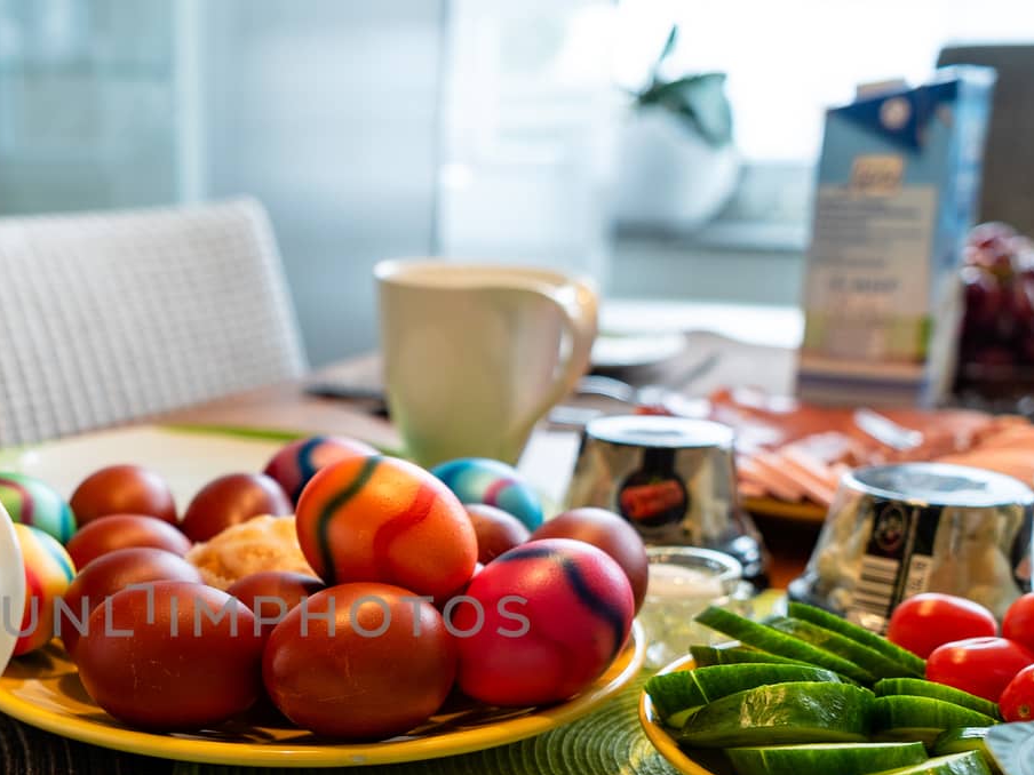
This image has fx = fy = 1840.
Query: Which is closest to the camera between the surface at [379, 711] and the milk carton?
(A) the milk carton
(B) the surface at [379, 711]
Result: B
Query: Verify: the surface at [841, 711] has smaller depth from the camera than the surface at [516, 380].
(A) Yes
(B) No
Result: A
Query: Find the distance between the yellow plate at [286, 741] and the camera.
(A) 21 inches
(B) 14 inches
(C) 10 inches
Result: A
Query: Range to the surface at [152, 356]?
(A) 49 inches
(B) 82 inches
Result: A
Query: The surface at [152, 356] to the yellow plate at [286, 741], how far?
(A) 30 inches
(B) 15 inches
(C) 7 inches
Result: A
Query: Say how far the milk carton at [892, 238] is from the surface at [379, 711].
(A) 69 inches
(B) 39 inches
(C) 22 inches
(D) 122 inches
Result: C
